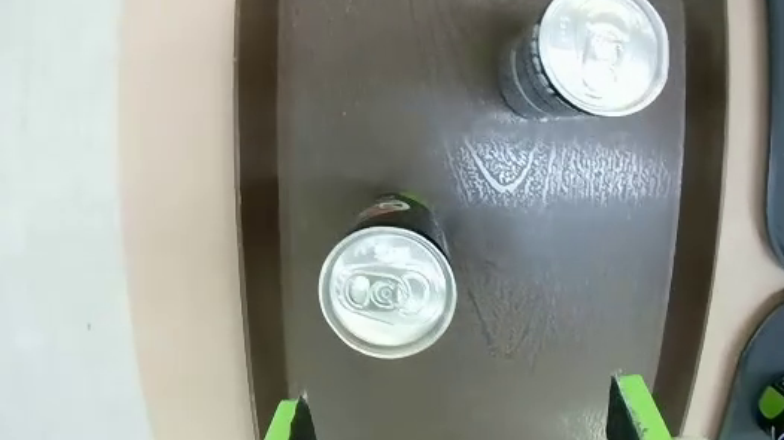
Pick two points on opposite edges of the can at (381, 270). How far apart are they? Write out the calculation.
Real span ≈ 5.2 cm
Edges: (347, 236), (443, 332)
Span in pixels = √((443 - 347)² + (332 - 236)²) = 136 px
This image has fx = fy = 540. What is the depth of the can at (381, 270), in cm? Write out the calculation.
Depth = focal length × real span / span in pixels = 540 × 5.2 / 136 = 20.6 cm
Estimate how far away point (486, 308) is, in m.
0.329
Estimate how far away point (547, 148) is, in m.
0.308
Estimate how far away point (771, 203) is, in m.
0.315
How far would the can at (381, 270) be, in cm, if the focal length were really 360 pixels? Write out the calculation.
Depth = focal length × real span / span in pixels = 360 × 5.2 / 136 = 13.8 cm
